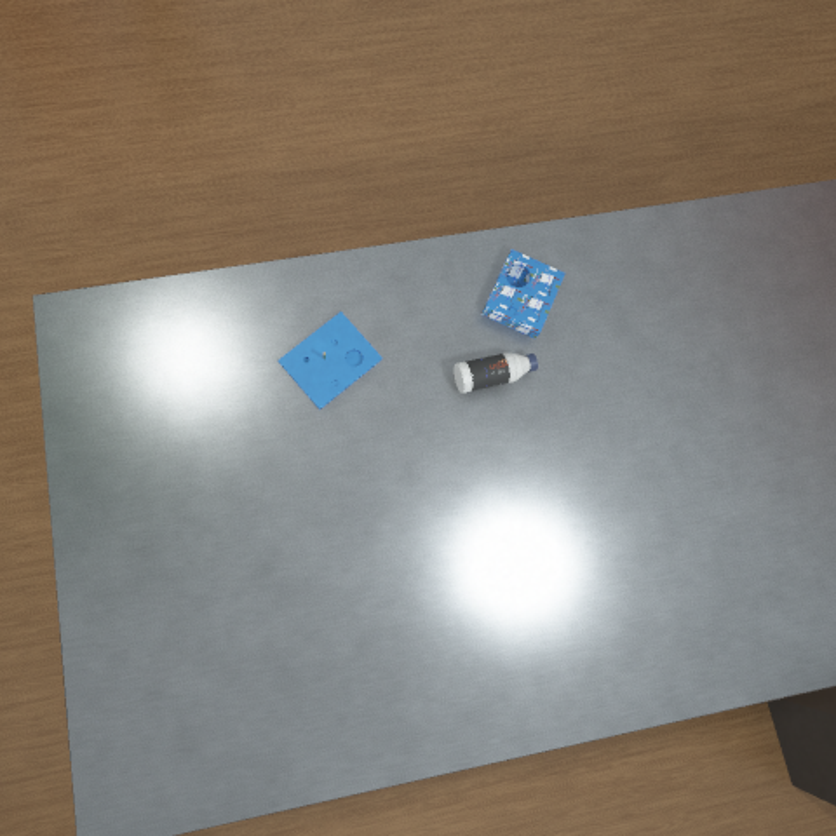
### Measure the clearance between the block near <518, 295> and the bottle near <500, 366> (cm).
About 4.0 cm

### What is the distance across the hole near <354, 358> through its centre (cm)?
About 3.1 cm

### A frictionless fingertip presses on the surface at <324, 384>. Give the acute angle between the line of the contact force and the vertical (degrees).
About 1 degree

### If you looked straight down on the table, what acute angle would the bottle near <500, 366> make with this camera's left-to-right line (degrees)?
About 15 degrees

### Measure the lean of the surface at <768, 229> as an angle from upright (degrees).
About 90 degrees

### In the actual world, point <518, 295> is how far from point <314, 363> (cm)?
About 37.4 cm

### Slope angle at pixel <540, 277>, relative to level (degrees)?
About 0 degrees

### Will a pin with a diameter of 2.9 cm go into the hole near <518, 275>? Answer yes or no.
Yes

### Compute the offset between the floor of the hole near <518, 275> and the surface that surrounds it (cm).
About 2.5 cm

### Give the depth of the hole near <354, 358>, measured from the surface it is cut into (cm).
About 0.7 cm

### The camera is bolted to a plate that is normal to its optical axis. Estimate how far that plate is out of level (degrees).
About 15 degrees

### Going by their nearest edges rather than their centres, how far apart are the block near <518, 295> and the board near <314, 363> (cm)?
About 19.7 cm

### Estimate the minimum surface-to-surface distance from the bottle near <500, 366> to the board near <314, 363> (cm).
About 12.3 cm

